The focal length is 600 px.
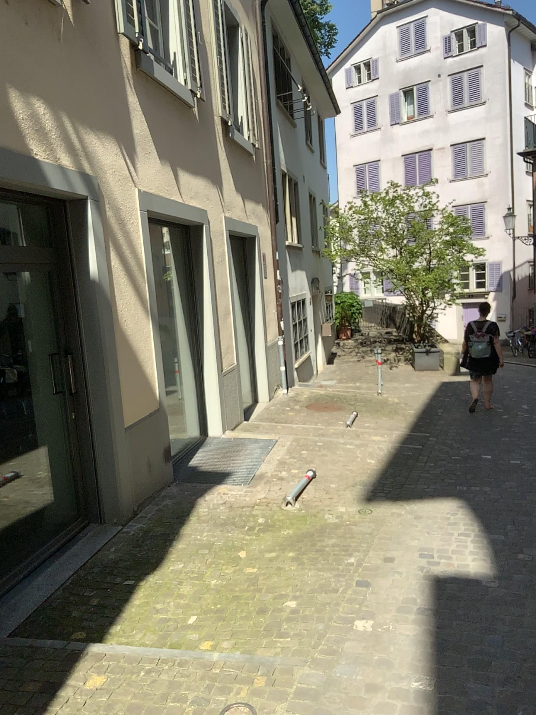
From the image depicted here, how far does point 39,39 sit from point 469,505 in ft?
14.5

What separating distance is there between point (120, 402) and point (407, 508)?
2.37m

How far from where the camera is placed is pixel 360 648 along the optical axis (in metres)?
2.72

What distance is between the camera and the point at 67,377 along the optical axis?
4.48 m

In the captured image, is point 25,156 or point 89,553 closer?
point 25,156

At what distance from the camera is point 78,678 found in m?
2.61

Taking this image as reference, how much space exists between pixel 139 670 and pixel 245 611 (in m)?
0.69

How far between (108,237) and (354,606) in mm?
3132

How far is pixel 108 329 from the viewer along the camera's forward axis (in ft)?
14.7

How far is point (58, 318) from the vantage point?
4.45m

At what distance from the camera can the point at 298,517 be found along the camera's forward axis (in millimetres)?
4559

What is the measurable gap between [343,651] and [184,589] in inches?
46.0

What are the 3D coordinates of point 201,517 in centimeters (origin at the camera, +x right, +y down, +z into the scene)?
(-54, 128, 473)

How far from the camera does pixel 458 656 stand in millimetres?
2605

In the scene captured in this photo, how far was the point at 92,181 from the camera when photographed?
14.3 feet

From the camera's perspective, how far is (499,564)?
3523mm

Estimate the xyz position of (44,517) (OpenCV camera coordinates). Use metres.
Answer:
(-1.66, 1.19, 4.41)

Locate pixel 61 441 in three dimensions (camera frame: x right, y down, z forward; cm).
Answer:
(-161, 66, 462)

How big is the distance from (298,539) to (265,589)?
0.74m
